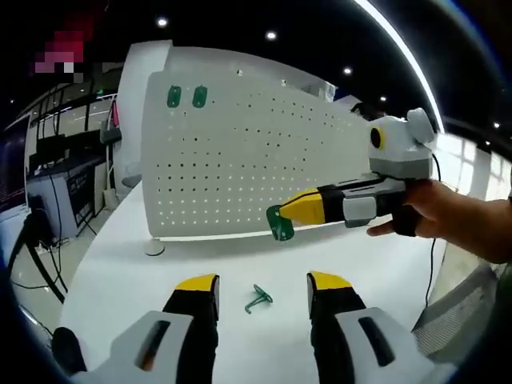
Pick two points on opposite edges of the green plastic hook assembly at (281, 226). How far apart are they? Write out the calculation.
Actual size ≈ 4.1 cm
Edge pixels: (274, 206), (286, 240)
Apparent size = √((286 − 274)² + (240 − 206)²) = 36 px
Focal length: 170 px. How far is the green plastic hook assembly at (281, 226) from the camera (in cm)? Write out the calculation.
Distance = focal length × actual size ÷ apparent size = 170 × 4.1 ÷ 36 = 19.4 cm
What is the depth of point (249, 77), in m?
0.287
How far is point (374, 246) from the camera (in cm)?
41.3
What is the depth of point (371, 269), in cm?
31.8
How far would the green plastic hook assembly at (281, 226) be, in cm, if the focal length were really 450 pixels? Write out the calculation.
Distance = focal length × actual size ÷ apparent size = 450 × 4.1 ÷ 36 = 51.2 cm
